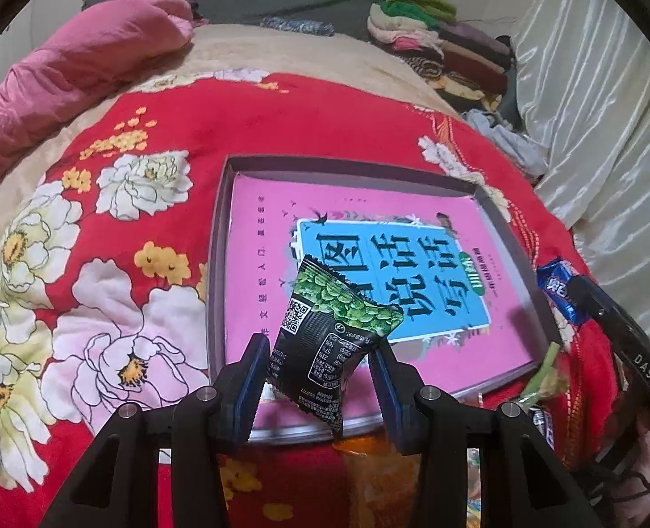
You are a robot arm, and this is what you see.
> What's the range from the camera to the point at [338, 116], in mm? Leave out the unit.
387
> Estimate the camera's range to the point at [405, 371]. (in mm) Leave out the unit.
88
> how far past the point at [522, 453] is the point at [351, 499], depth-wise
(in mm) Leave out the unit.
63
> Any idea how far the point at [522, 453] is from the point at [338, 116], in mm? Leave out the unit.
443
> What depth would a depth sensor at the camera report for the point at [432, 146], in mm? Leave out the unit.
405
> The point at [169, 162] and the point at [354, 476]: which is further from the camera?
point at [169, 162]
